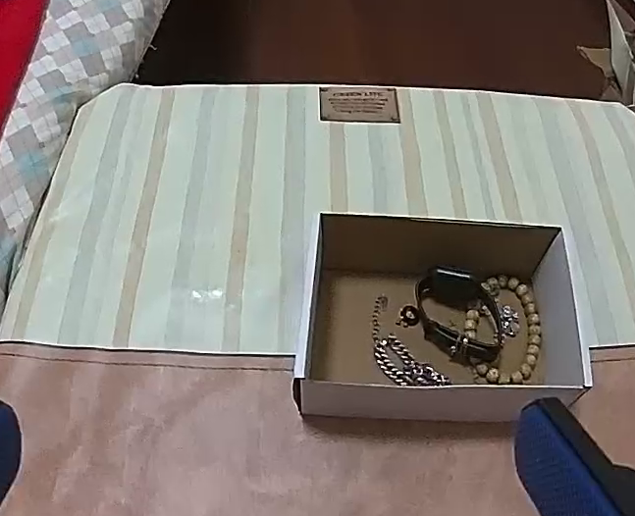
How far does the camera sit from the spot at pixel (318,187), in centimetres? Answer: 51.0 centimetres
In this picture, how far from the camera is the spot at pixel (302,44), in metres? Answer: 1.318 metres
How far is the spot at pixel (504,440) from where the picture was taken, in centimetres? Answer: 39.5 centimetres
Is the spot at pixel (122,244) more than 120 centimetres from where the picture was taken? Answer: no
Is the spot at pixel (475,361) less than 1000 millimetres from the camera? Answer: yes
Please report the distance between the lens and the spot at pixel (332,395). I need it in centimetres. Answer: 36.4 centimetres
